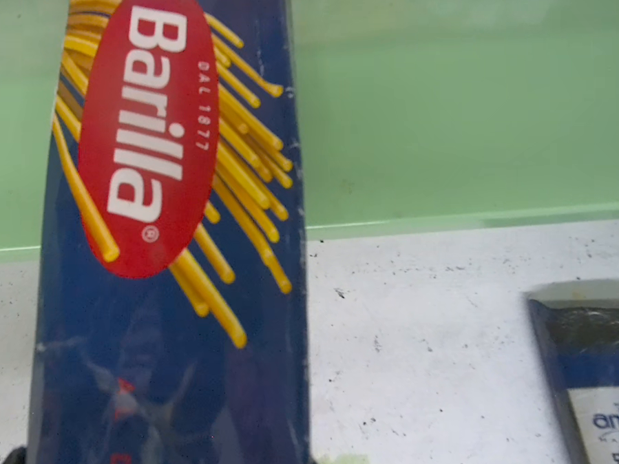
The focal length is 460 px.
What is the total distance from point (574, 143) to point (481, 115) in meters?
0.027

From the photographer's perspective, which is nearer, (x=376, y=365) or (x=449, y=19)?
(x=449, y=19)

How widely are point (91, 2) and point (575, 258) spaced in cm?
29.0

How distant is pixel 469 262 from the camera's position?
0.297 metres

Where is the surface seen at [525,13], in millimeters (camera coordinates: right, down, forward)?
(73, -75, 197)

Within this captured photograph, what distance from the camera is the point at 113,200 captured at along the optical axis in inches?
3.19

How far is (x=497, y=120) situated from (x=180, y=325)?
13.6cm

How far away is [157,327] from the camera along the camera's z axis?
76mm

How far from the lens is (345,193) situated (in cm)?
15.6

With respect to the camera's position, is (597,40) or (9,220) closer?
(9,220)

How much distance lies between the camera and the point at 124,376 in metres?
0.072

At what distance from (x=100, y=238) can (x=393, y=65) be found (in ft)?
0.432

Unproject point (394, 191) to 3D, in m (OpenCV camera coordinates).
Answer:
(0.024, -0.012, 0.159)

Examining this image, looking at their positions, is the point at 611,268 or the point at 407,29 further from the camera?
the point at 611,268

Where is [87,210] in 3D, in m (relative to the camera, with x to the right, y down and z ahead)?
(-0.041, -0.004, 0.079)

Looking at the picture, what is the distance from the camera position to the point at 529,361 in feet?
0.927

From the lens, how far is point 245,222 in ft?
0.288

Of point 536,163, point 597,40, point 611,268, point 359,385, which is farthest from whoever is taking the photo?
point 611,268

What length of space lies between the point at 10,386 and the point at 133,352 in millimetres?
198

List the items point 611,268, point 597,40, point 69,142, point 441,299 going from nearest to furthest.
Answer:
point 69,142 < point 597,40 < point 441,299 < point 611,268

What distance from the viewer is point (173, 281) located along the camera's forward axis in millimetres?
79

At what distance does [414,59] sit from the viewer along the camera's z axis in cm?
18.1
